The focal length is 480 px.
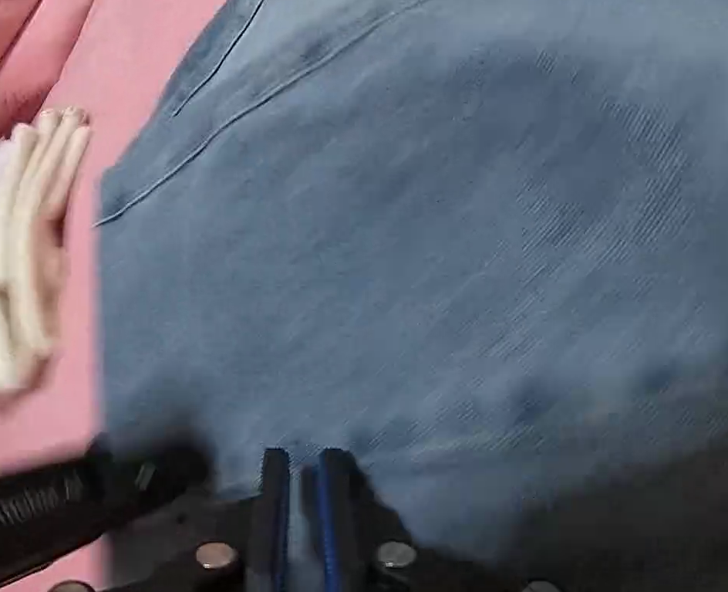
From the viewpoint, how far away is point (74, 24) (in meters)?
0.802

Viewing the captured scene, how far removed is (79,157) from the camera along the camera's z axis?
40.1cm

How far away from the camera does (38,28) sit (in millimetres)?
763

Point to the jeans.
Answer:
(493,194)

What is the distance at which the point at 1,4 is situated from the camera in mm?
682

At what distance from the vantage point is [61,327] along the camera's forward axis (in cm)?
35.8

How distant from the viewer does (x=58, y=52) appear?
79.4cm

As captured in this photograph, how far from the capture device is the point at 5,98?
80.0 cm

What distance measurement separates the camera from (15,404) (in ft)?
1.400

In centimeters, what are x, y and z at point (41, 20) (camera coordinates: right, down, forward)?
(-70.2, -66.1, 76.3)
